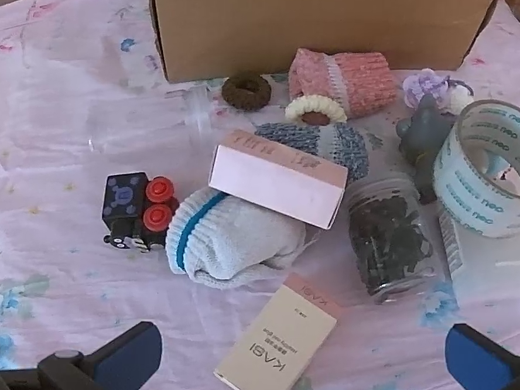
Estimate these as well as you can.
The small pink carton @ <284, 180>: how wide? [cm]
4.0 centimeters
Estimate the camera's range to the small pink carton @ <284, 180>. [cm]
25.3 centimeters
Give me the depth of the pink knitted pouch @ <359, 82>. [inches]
13.4 inches
